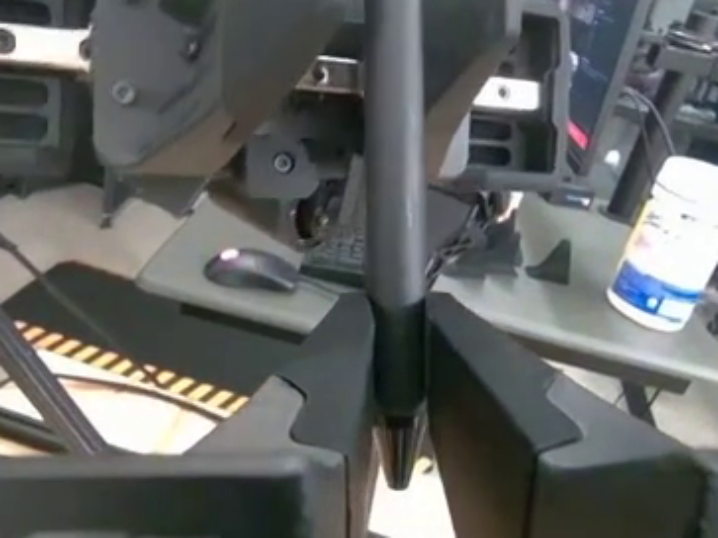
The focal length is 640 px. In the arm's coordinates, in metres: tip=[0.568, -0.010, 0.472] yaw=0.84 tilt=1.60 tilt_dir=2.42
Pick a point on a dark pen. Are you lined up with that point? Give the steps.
Dark pen: at (392, 88)
Going straight down, the gripper lands at: (406, 316)
Error right in the picture: about -0.011 m
Error up in the picture: about 0.003 m
Picture right, in the arm's axes = (cos(yaw), sin(yaw)) = (cos(0.84), sin(0.84)) = (0.667, 0.745)
Picture up, in the arm's axes = (-sin(yaw), cos(yaw)) = (-0.745, 0.667)
Move = error right * picture right + error up * picture up = -0.011 * (0.667, 0.745) + 0.003 * (-0.745, 0.667) = (-0.010, -0.006) m
Goal = tip + move = (0.568, -0.010) + (-0.010, -0.006) = (0.558, -0.016) m
Distance to move = sqrt((-0.010)^2 + (-0.006)^2) = 0.012 m
Lined up (within 0.02 m)? 0.012 < 0.02, so yes
